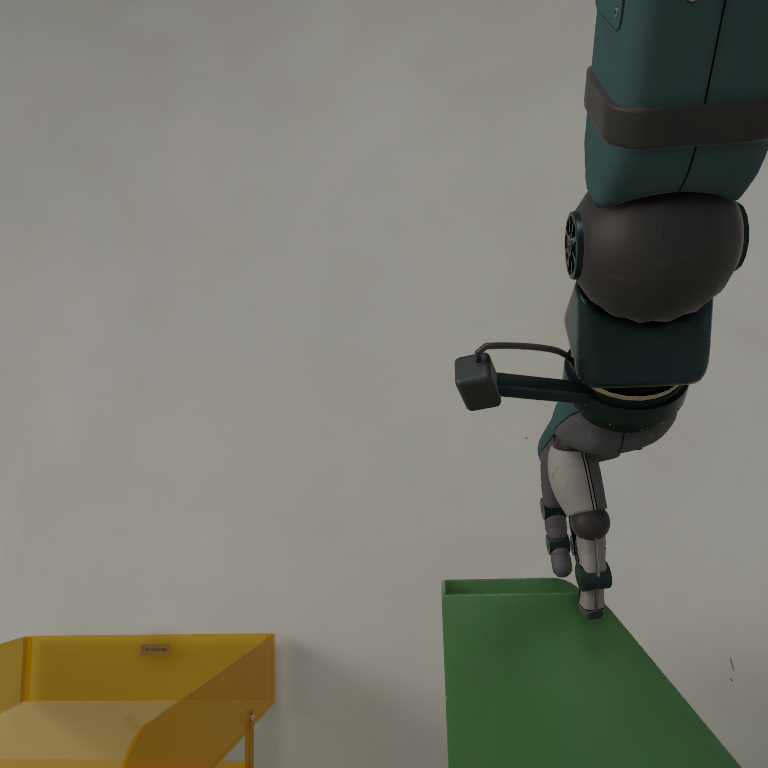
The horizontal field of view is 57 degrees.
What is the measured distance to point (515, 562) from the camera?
2.308 feet

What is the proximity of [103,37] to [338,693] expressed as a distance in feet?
2.556

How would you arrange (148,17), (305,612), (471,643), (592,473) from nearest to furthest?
(592,473)
(471,643)
(305,612)
(148,17)

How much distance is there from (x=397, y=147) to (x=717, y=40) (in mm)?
564

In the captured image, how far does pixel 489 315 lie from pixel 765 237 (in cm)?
29.6

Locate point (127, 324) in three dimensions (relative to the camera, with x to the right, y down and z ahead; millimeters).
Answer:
(-280, -65, 777)

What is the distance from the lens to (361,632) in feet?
2.310

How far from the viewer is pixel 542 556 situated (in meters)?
0.702

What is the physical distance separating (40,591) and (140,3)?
0.676m

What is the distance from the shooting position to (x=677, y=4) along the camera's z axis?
24.3cm

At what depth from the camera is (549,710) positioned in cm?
45.1

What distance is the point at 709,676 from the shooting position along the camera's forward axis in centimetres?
67.3

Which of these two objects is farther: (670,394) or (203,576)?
(203,576)

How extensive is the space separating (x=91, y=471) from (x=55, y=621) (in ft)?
0.509

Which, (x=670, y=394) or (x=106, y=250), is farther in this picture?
(x=106, y=250)

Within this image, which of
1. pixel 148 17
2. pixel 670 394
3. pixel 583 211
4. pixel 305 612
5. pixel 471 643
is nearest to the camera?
pixel 583 211

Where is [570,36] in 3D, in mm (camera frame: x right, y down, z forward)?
(207, -386, 791)

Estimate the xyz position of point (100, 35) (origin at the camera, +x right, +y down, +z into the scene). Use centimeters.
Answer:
(-33.4, -41.1, 83.9)

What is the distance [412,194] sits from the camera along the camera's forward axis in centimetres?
77.5

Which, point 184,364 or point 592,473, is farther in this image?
point 184,364

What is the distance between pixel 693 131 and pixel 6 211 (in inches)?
30.59

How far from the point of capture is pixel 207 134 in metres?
0.807

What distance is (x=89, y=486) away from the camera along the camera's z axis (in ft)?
2.461
